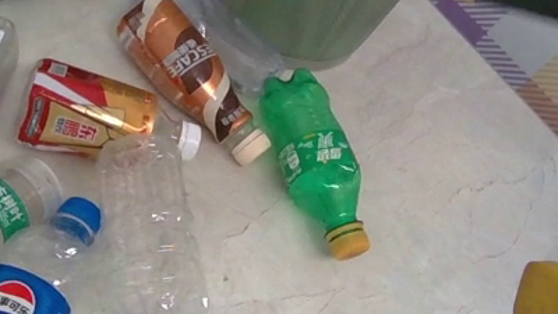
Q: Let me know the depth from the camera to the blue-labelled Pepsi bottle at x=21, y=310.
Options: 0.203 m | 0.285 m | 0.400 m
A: 0.285 m
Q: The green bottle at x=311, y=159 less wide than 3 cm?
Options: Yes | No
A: No
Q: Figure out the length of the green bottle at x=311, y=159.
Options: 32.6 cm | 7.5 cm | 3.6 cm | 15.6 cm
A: 15.6 cm
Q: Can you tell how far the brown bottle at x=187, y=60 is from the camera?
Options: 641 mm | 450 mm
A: 450 mm
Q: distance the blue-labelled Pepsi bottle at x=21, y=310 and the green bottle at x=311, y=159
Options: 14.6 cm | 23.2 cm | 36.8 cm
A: 23.2 cm
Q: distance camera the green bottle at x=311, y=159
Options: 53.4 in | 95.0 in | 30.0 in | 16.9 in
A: 16.9 in
